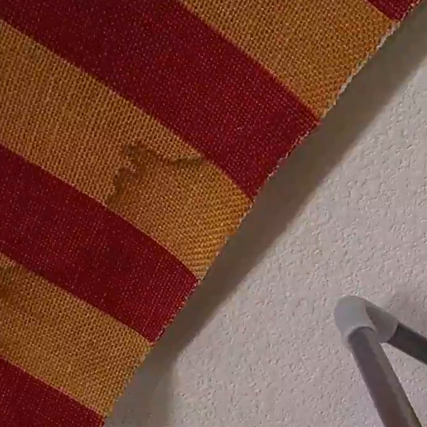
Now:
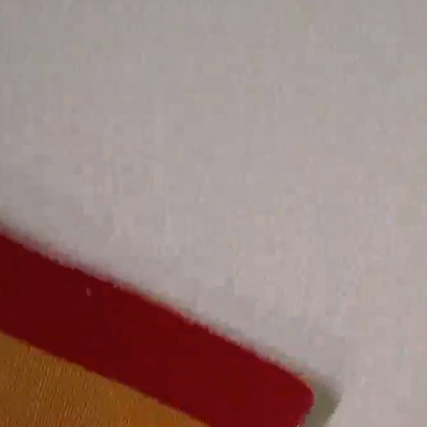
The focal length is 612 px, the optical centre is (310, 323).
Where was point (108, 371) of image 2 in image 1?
out of view
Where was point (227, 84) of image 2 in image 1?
out of view
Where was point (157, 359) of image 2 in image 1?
out of view
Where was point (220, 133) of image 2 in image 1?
out of view
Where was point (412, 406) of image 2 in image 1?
out of view
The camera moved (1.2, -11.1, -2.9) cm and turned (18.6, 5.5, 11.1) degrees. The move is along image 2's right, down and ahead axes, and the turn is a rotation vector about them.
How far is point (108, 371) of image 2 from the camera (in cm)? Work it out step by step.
Same point in image 1: out of view, so can't triangulate
Estimated depth ≈ 28.5 cm
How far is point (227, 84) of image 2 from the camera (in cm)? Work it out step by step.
Same point in image 1: out of view, so can't triangulate
Estimated depth ≈ 28.4 cm
